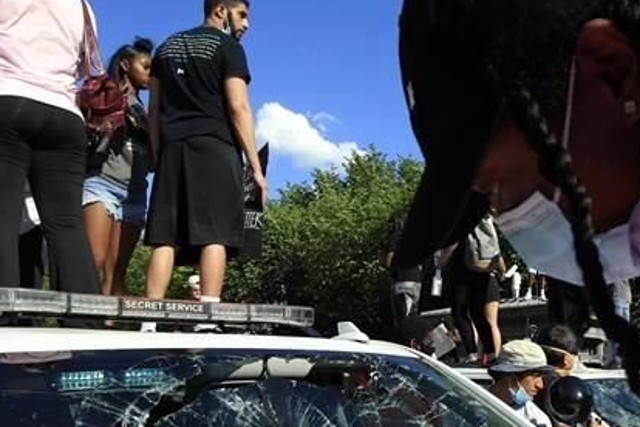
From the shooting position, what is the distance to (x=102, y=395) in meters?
2.11

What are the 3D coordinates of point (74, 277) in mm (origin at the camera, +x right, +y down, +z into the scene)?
(-1025, 283, 3926)

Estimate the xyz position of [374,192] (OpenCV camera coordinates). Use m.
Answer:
(2.06, -0.76, 32.87)

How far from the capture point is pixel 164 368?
88.0 inches

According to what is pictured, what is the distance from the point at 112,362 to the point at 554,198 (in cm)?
141

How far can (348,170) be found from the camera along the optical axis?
3619 cm

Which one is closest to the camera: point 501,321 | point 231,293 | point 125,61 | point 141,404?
point 141,404

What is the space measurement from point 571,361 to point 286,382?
4125 mm

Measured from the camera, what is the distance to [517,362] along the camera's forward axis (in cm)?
564

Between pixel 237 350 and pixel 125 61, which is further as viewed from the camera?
pixel 125 61

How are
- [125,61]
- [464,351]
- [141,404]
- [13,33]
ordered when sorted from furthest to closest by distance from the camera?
[464,351], [125,61], [13,33], [141,404]

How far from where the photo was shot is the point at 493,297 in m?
9.22

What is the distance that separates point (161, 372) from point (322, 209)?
100 ft

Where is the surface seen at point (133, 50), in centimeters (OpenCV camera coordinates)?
(-110, -96, 569)

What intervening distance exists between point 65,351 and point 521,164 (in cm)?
144

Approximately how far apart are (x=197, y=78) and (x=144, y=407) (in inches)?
98.2

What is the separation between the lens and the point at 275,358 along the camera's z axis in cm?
240

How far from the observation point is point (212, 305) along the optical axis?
8.56 feet

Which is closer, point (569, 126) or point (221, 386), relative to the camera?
point (569, 126)

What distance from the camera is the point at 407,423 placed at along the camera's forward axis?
7.88ft

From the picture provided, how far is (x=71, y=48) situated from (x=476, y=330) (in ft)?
20.4

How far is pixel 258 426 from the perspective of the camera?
2240 mm

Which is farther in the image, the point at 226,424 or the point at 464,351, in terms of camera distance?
the point at 464,351
